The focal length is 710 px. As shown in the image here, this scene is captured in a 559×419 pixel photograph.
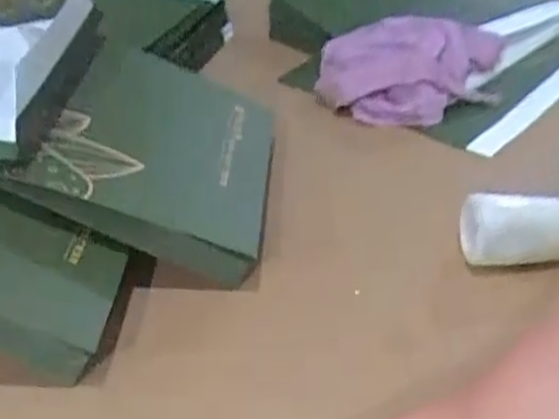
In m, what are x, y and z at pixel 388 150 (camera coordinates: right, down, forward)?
(0.128, -0.069, 0.836)

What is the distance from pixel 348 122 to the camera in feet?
2.776

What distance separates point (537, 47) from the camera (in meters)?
0.972

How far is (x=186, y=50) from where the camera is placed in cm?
94.5

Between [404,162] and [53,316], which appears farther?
[404,162]

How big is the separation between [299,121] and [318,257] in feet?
0.573

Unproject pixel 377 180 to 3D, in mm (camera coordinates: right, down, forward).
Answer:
(112, -33, 813)

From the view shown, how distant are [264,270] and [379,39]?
0.347 meters

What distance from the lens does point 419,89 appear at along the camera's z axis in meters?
0.831

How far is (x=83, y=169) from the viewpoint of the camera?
0.627 m

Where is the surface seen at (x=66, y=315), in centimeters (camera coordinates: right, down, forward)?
(-17.0, 8.4, 55.9)

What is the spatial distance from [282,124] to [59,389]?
43.9 cm

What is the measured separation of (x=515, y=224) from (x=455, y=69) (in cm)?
28.7

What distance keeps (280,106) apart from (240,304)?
0.345 m

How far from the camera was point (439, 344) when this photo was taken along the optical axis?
1.936 ft

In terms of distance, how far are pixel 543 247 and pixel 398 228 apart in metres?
0.170

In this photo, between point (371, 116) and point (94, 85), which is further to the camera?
point (94, 85)

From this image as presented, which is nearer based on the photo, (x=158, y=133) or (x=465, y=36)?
(x=465, y=36)

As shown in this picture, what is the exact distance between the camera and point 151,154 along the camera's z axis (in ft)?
3.732

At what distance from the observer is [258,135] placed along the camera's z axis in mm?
1115

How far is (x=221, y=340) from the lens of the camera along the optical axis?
60.9 centimetres

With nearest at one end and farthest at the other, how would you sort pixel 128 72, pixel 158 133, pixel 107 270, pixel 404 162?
pixel 107 270
pixel 404 162
pixel 128 72
pixel 158 133

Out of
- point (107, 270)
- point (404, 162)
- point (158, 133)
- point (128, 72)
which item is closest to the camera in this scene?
point (107, 270)
